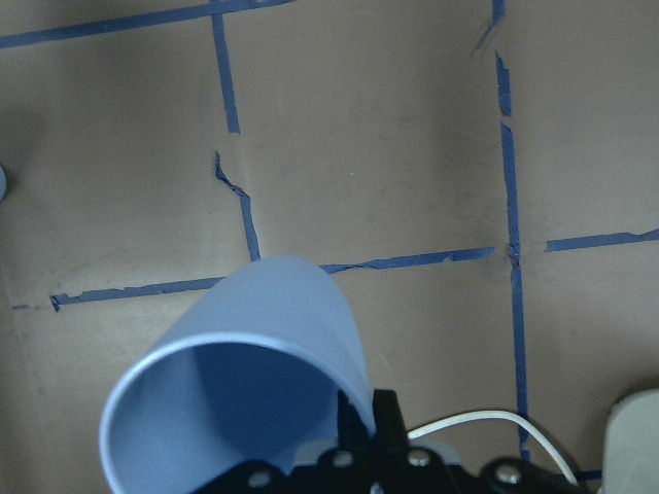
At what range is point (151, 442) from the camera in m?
0.16

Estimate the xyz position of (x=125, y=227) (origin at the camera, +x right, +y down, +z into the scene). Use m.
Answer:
(-0.196, -0.015, 0.443)

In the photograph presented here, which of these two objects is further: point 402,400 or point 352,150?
point 402,400

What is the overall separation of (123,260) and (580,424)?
467 millimetres

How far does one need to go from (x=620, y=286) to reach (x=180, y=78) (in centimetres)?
43.6

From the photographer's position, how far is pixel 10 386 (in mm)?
481

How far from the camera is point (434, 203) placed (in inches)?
16.78

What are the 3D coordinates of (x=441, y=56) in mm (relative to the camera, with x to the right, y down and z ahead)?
(89, -159, 401)

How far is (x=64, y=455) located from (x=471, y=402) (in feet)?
1.38

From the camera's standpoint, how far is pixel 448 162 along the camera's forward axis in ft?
1.37

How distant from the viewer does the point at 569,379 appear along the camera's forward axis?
453 mm

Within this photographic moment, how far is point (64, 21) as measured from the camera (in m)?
0.41

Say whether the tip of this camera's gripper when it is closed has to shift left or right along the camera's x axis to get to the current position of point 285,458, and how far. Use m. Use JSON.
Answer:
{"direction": "left", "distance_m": 0.030}

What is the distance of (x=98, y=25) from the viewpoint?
40.8 cm

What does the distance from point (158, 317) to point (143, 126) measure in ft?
0.59

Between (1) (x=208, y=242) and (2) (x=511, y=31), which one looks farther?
(1) (x=208, y=242)

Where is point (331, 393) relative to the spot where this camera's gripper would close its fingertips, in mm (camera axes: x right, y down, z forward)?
(-13, 6, 50)

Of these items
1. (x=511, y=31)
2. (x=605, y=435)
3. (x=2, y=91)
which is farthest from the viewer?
(x=605, y=435)

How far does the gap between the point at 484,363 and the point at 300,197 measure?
235 millimetres

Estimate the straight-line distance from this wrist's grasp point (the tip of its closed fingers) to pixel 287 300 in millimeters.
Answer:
49

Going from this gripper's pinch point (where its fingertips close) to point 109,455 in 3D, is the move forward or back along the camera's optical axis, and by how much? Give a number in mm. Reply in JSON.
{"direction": "back", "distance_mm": 18}

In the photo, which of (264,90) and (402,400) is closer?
(264,90)

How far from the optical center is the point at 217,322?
0.14 metres

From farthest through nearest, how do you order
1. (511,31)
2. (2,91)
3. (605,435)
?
(605,435) > (2,91) > (511,31)

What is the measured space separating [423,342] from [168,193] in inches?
10.82

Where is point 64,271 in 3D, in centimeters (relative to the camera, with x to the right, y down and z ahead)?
(-26.0, 2.6, 45.4)

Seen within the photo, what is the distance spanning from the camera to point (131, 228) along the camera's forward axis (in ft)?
1.45
